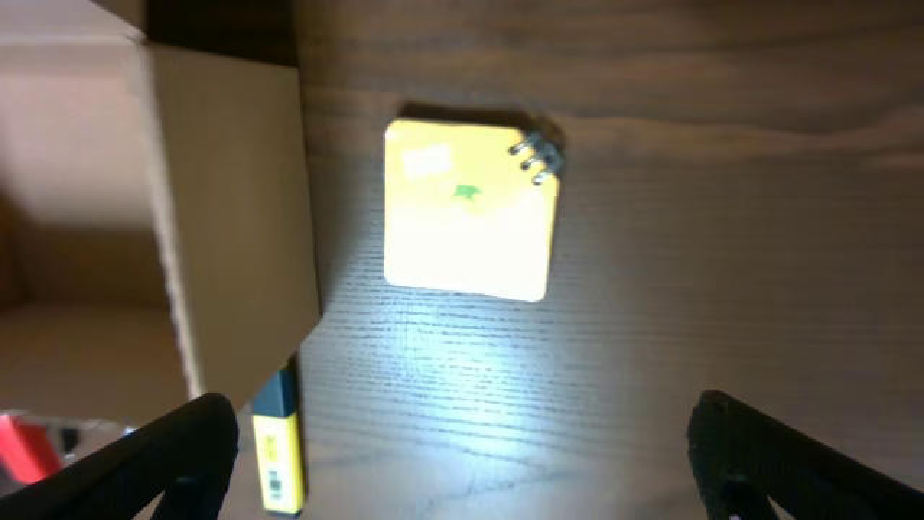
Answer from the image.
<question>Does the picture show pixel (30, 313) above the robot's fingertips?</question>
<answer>Yes.</answer>
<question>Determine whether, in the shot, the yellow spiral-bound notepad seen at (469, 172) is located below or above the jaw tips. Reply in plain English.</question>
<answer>The yellow spiral-bound notepad seen at (469, 172) appears above the jaw tips in the shot.</answer>
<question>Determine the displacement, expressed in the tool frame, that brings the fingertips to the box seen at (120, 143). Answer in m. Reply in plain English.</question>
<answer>In the end effector's own frame, reaching the box seen at (120, 143) takes a move of 0.177 meters to the left, 0.025 meters up and 0.172 meters forward.</answer>
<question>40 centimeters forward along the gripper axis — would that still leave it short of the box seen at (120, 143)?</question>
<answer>No</answer>
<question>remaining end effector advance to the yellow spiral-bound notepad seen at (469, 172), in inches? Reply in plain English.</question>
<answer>In the gripper's forward direction, the gap from the tips to the yellow spiral-bound notepad seen at (469, 172) measures 5.5 inches.</answer>
